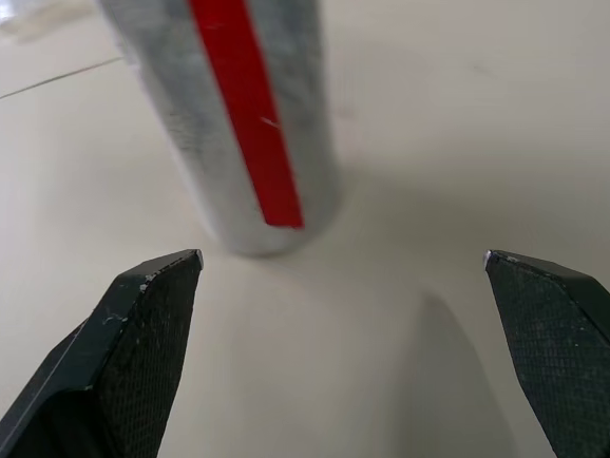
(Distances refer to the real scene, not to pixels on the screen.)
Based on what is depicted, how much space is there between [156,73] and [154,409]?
68 mm

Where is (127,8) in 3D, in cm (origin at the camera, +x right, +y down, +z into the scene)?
(-3.4, -4.3, 8.1)

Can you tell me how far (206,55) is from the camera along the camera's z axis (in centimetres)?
8.7

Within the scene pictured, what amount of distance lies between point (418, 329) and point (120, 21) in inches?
3.93

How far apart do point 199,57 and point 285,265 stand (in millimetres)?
65

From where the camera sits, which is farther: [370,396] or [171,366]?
[370,396]

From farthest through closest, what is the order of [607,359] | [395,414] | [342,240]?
[342,240]
[395,414]
[607,359]

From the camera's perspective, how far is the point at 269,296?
0.122m

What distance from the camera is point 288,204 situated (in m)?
0.120

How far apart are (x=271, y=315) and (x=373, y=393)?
0.112ft

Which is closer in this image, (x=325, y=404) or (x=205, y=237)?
(x=325, y=404)

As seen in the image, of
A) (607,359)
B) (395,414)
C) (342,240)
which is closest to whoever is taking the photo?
(607,359)

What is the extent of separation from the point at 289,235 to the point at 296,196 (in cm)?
1.6

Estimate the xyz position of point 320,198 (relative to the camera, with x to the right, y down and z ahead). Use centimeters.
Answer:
(0.5, -0.9, 13.0)

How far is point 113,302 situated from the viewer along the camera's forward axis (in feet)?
0.222

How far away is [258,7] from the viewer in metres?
0.083

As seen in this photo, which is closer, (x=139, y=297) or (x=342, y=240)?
(x=139, y=297)

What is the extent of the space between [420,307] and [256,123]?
0.212 feet

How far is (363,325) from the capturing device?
0.113 meters

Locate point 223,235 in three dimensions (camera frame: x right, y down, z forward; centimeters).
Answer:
(-2.5, 0.2, 12.9)

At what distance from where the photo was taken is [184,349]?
0.084 metres

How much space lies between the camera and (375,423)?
97 millimetres

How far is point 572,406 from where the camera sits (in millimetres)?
68
